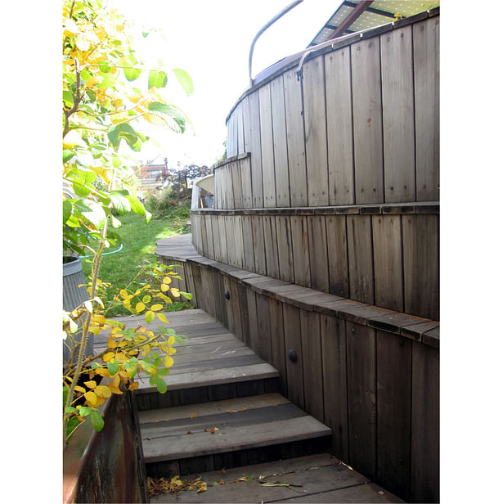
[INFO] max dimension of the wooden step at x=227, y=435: 3 ft
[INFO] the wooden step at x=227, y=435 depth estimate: 10 ft
